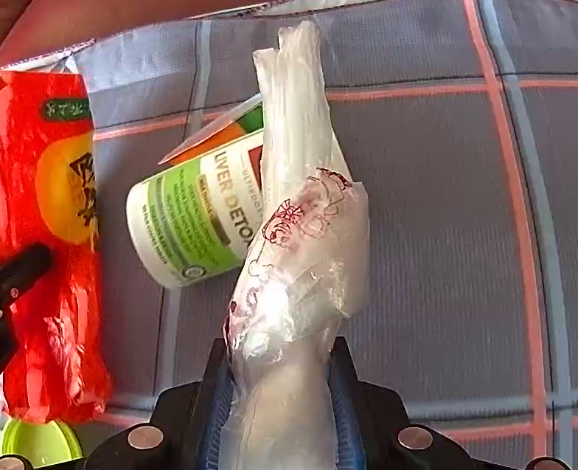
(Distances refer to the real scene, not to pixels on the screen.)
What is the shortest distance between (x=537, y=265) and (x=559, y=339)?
3.3cm

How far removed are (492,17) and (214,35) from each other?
0.549 ft

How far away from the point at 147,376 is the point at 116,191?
0.344 ft

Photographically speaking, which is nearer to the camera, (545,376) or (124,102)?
(545,376)

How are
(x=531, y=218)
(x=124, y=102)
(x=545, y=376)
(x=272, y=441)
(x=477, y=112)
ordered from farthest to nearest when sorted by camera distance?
(x=124, y=102)
(x=477, y=112)
(x=531, y=218)
(x=545, y=376)
(x=272, y=441)

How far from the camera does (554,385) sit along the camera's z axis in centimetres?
15.4

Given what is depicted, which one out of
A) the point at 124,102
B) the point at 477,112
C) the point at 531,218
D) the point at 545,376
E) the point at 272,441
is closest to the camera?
the point at 272,441

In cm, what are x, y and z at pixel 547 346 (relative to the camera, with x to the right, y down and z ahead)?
(10.6, 4.5, 16.0)

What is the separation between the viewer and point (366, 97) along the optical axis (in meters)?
0.22

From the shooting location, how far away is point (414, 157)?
20.4 cm

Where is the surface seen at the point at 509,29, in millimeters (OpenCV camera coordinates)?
(124, -115, 214)

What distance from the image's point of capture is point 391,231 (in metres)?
0.19

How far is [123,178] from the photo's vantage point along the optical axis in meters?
0.24

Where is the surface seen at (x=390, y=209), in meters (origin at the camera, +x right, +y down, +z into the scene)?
(0.045, -0.012, 0.198)

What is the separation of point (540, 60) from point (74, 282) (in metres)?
0.26

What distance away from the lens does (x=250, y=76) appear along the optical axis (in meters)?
0.24

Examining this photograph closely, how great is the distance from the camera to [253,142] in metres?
0.17

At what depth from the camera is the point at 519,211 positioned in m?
0.18

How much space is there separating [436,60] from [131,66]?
0.19 metres

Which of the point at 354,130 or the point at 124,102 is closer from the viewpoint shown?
the point at 354,130

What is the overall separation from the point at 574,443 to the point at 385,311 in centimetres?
10.0

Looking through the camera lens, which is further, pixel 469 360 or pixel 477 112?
pixel 477 112

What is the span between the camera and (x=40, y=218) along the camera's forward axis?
185 millimetres
